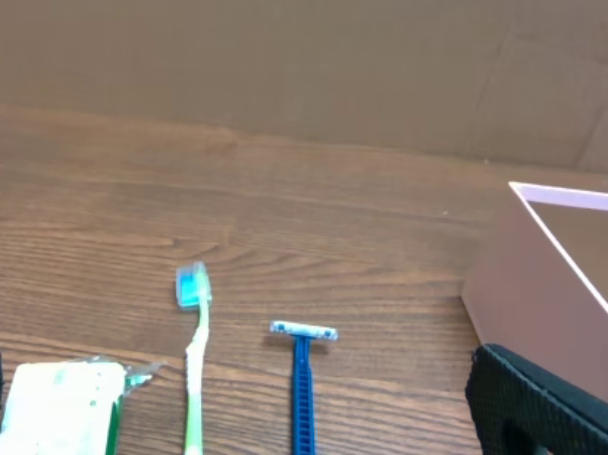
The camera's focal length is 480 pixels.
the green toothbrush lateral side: left
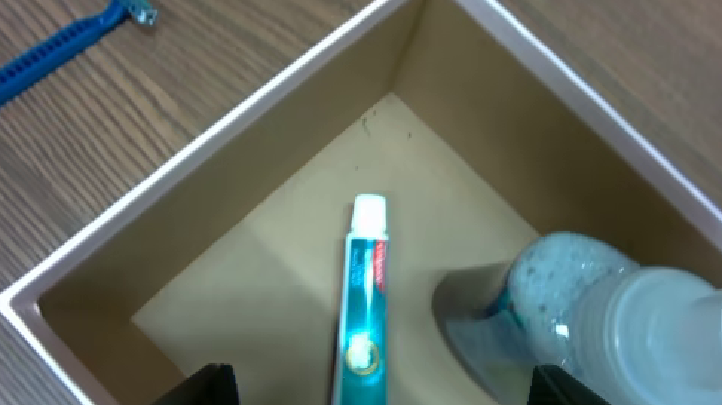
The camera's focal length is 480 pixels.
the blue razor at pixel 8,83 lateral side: left
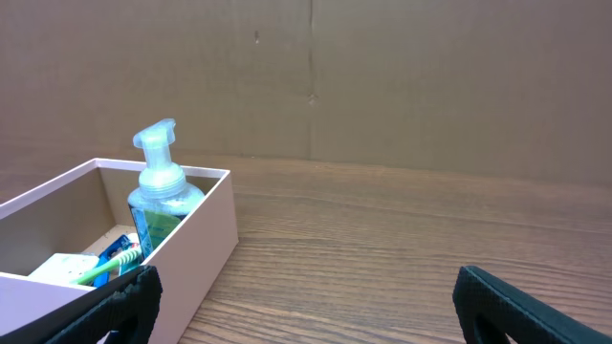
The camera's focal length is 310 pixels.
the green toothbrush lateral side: left
